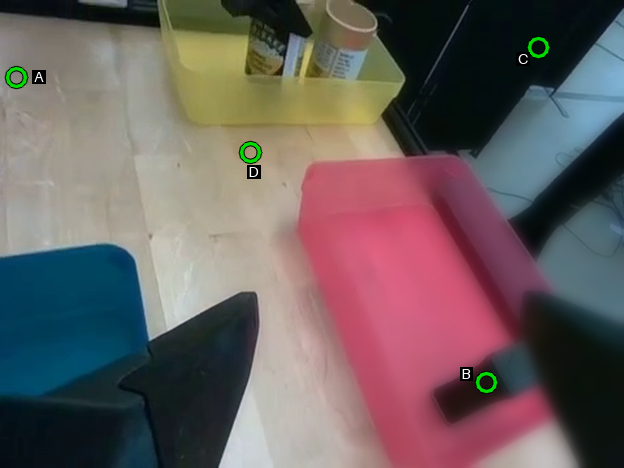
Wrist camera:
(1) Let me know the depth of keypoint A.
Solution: 421 mm
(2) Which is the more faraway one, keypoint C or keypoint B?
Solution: keypoint C
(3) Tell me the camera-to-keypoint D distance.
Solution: 448 mm
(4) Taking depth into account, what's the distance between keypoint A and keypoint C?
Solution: 1694 mm
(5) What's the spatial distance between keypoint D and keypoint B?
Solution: 311 mm
